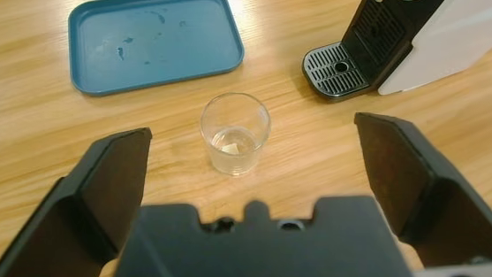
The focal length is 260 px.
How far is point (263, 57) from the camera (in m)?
0.399
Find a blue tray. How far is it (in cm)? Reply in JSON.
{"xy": [153, 37], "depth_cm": 39.5}
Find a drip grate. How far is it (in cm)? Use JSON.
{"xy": [342, 68], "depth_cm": 37.6}
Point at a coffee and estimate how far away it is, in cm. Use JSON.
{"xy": [230, 142], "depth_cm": 34.3}
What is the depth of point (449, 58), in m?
0.344
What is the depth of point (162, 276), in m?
0.047
